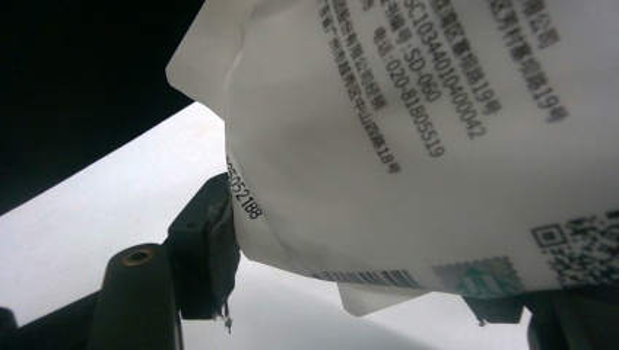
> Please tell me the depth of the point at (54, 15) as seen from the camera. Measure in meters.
about 0.704 m
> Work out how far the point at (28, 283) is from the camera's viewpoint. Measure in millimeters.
about 220 mm
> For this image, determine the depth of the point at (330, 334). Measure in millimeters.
about 144 mm
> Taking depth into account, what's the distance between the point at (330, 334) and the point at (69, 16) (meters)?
about 0.913 m
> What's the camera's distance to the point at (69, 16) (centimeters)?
about 72.1 cm
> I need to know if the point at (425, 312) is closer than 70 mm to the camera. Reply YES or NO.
NO
